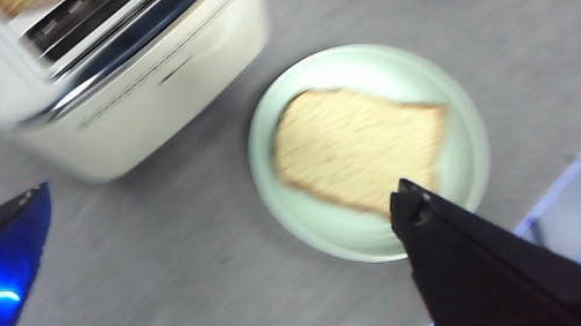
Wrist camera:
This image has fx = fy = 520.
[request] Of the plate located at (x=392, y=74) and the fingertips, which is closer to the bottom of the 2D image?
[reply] The fingertips are closer to the bottom edge than the plate located at (x=392, y=74).
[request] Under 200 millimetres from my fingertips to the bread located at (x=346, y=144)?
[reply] no
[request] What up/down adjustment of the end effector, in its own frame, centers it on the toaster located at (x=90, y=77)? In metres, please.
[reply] You'd move 0.041 metres down.
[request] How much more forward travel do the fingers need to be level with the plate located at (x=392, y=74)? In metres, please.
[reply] About 0.359 metres, forward only.
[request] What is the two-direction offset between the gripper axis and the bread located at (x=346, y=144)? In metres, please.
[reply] Go 0.112 metres to the right and 0.140 metres down.
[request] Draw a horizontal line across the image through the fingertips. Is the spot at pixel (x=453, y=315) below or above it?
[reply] In the image, the spot at pixel (x=453, y=315) is below the fingertips.
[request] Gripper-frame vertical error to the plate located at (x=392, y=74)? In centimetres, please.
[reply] The gripper's vertical error to the plate located at (x=392, y=74), expressed in its own frame, is 8.7 centimetres down.
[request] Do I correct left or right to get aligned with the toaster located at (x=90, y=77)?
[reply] Easy: left.
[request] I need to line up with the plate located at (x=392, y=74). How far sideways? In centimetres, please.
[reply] Looks like 16.1 centimetres to the right.
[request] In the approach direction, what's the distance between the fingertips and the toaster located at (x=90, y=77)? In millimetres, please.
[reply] Approximately 217 millimetres.
